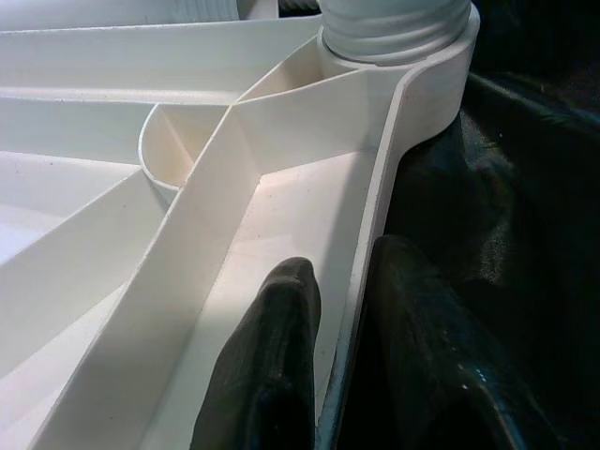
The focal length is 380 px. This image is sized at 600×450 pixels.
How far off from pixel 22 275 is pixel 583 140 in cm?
19.4

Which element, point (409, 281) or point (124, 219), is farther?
point (124, 219)

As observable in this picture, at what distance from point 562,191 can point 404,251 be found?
0.075 metres

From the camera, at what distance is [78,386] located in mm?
89

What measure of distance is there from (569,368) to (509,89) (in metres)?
0.105

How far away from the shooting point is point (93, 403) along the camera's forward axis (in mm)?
92

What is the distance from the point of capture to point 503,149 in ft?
0.447

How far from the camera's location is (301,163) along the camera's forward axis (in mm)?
151

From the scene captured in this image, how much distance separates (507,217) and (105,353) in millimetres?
121

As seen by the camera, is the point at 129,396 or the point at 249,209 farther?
the point at 249,209

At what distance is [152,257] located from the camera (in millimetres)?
110

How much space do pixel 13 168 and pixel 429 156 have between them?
8.34 inches

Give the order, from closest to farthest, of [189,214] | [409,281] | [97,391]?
1. [409,281]
2. [97,391]
3. [189,214]

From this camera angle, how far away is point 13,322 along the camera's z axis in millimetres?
125

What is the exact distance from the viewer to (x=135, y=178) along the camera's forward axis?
138 mm

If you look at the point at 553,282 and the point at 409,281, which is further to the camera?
the point at 553,282

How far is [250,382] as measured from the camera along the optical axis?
0.188 feet

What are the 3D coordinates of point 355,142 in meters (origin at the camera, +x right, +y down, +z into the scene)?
(0.019, -0.030, 0.138)

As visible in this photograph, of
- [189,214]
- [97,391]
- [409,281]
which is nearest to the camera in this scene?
[409,281]

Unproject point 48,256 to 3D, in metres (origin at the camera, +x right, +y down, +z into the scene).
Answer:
(-0.085, 0.011, 0.125)

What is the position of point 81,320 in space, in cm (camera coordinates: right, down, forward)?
(-8.1, 3.5, 13.8)

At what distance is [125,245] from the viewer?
141mm

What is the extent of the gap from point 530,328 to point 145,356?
0.105 m
